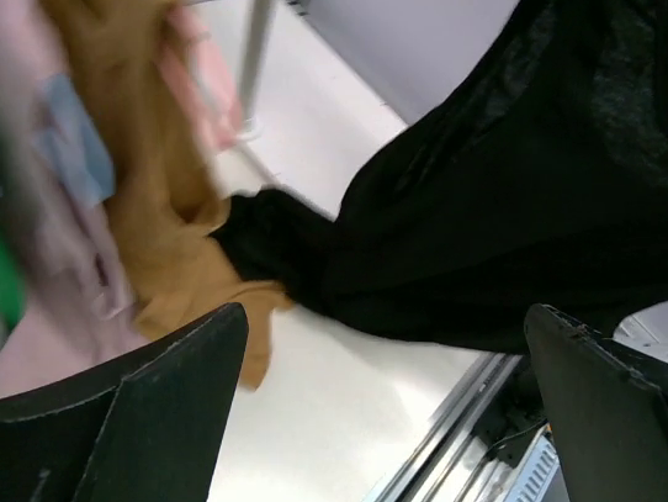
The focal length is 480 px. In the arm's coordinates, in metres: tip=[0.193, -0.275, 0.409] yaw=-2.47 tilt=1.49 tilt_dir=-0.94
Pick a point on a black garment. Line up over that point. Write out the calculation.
Black garment: at (560, 184)
Where the gripper would land: (219, 501)
Gap right in the picture ≈ 0.151 m
Gap up in the picture ≈ 0.165 m
Picture right, in the arm's axes = (cos(yaw), sin(yaw)) = (cos(-2.47), sin(-2.47)) = (-0.783, -0.622)
Picture up, in the arm's axes = (-sin(yaw), cos(yaw)) = (0.622, -0.783)
Move = gap right × picture right + gap up × picture up = 0.151 × (-0.783, -0.622) + 0.165 × (0.622, -0.783) = (-0.016, -0.223) m
Goal = tip + move = (0.193, -0.275) + (-0.016, -0.223) = (0.177, -0.498) m
Distance to move = √((-0.016)² + (-0.223)²) = 0.224 m
Lined up before the move (within 0.02 m)? 0.224 ≥ 0.02, so no
